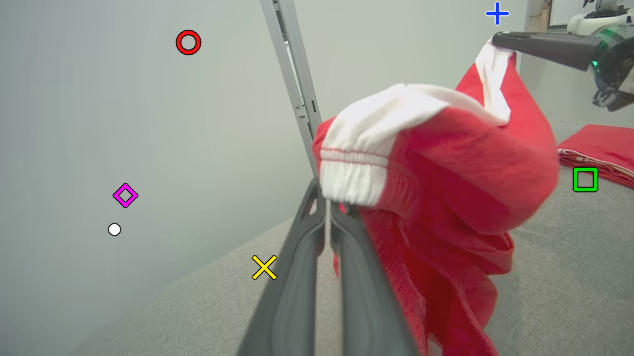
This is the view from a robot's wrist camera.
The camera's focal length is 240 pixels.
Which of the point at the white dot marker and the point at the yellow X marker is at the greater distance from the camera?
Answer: Given the point at the white dot marker and the point at the yellow X marker, the farther one from the lens is the point at the white dot marker.
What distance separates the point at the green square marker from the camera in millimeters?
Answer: The point at the green square marker lies at roughly 377 mm from the camera.
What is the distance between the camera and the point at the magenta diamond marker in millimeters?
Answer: The scene depth at the point at the magenta diamond marker is 564 mm.
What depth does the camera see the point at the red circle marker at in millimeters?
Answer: The estimated depth of the point at the red circle marker from the camera is 524 mm.
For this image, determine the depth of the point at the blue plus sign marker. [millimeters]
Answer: In camera coordinates, the point at the blue plus sign marker has a depth of 859 mm.
